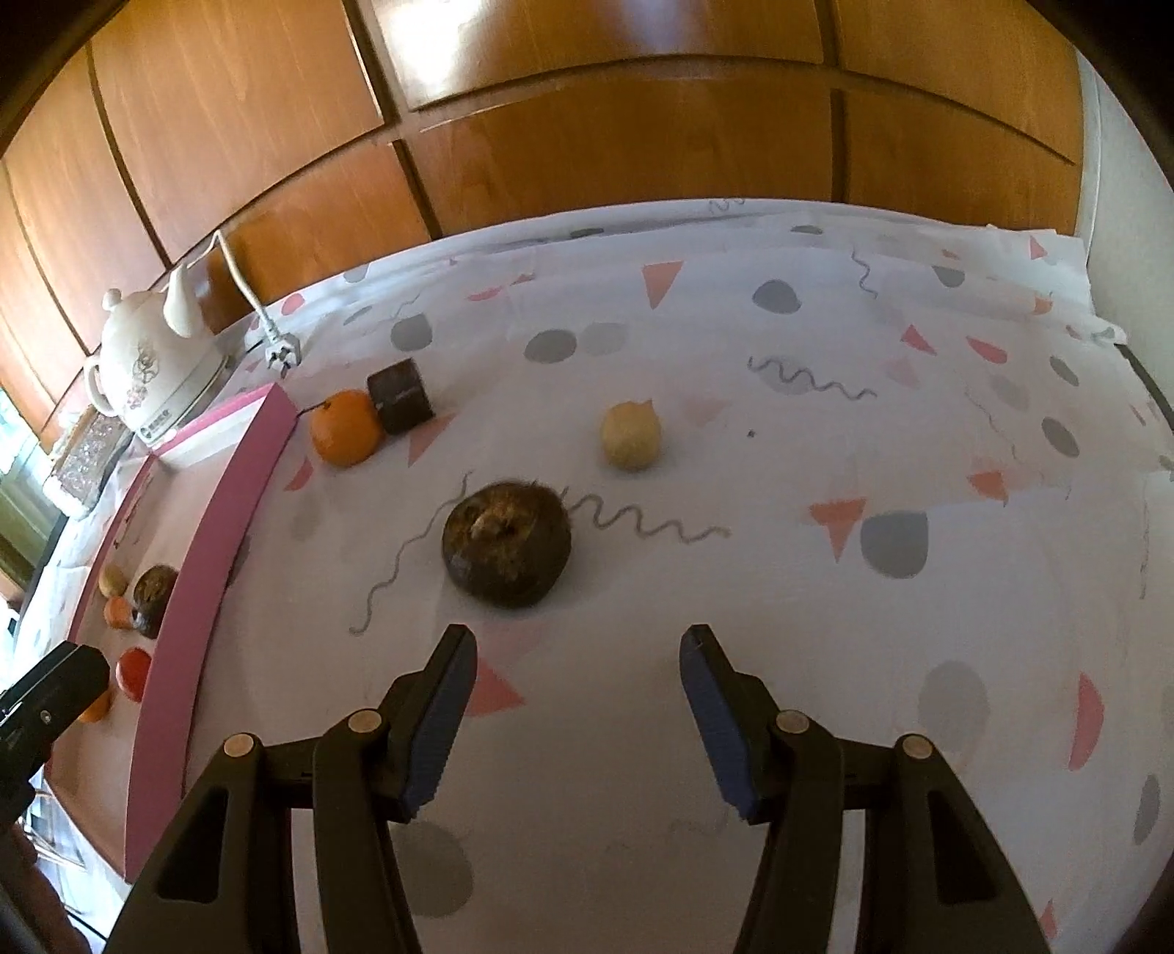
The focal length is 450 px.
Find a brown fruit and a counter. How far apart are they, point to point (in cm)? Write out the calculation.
Brown fruit: pixel (505, 542), depth: about 14.1 cm
Counter: pixel (806, 623), depth: about 12.7 cm
Difference across the image: about 9.8 cm
Depth difference = 14.1 - 12.7 = 1.4 cm
Total distance = sqrt(difference across the image^2 + depth difference^2) = sqrt(9.8^2 + 1.4^2) = 9.9 cm
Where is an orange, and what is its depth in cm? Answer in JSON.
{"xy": [346, 428], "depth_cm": 20.0}
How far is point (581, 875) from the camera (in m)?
0.093
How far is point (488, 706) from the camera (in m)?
0.130
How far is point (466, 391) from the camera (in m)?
0.233
